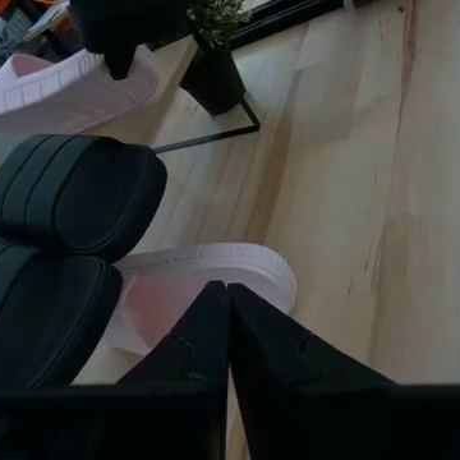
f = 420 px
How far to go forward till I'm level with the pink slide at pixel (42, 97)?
It's 11 inches.
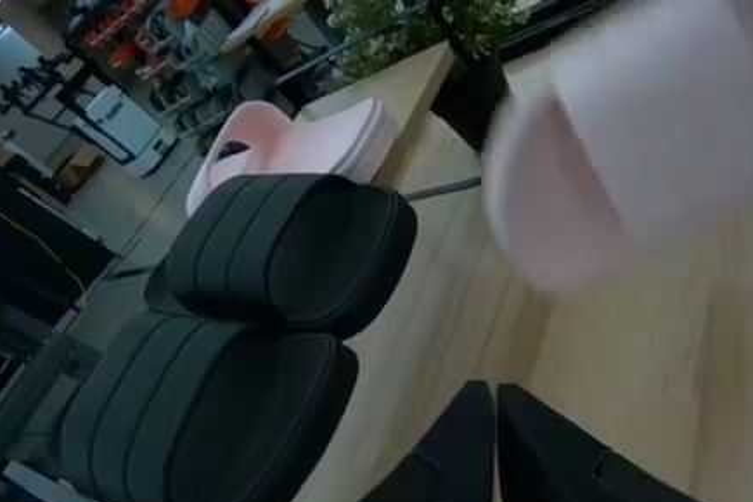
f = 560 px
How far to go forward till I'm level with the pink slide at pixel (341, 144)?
It's 11 inches.
